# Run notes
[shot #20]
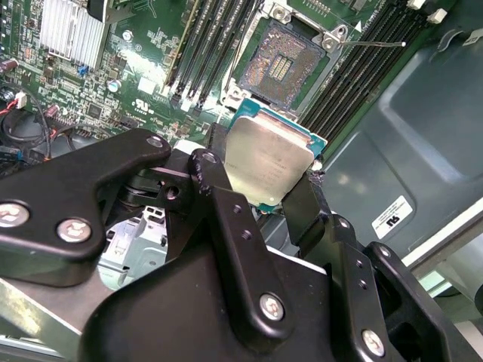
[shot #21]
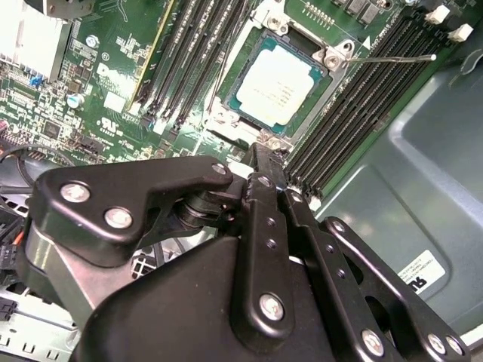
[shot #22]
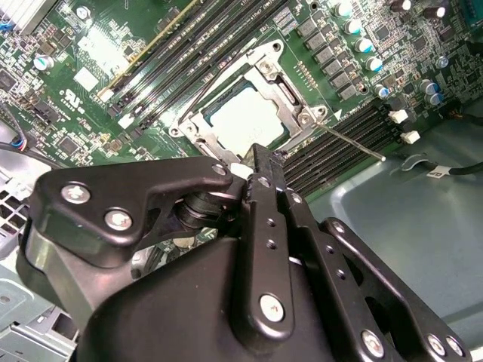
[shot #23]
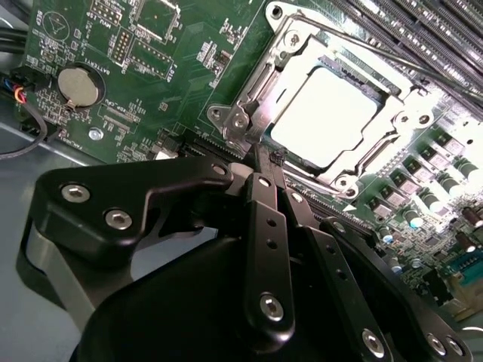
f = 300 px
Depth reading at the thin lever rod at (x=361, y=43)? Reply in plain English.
About 0.135 metres.
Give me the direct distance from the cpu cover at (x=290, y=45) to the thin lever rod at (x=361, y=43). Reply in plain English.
Just about 0.033 metres.
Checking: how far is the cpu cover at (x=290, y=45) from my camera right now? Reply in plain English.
0.133 metres from the camera.
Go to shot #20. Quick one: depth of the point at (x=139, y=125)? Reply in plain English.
Roughly 0.283 metres from the viewpoint.
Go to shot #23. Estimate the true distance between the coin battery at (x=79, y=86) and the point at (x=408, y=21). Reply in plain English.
Straight line: 0.157 metres.
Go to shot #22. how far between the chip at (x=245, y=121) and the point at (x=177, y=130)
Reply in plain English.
~0.053 metres
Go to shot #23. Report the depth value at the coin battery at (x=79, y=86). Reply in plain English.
Looks like 0.148 metres.
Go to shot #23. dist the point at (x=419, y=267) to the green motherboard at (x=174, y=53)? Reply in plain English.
Looks like 0.217 metres.
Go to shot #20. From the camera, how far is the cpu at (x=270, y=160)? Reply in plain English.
About 0.143 metres from the camera.
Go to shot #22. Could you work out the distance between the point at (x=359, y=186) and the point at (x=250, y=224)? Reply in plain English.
approx 0.175 metres
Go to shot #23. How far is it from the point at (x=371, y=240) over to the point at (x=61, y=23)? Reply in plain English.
My estimate is 0.210 metres.
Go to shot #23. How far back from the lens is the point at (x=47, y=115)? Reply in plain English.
It's about 0.164 metres away.
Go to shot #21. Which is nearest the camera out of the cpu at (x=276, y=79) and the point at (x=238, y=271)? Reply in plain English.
Pretty sure it's the point at (x=238, y=271).
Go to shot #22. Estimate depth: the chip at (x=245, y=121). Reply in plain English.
The camera is 0.213 metres from the chip at (x=245, y=121).
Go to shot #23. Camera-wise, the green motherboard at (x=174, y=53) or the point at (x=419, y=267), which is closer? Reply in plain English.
Pretty sure it's the green motherboard at (x=174, y=53).
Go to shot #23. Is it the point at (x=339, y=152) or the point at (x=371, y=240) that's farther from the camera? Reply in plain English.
The point at (x=371, y=240) is further away.
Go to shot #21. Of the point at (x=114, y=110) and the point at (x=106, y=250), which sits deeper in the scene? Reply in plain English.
The farther one is the point at (x=114, y=110).
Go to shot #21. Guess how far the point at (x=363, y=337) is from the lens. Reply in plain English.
Estimated at 0.065 metres.
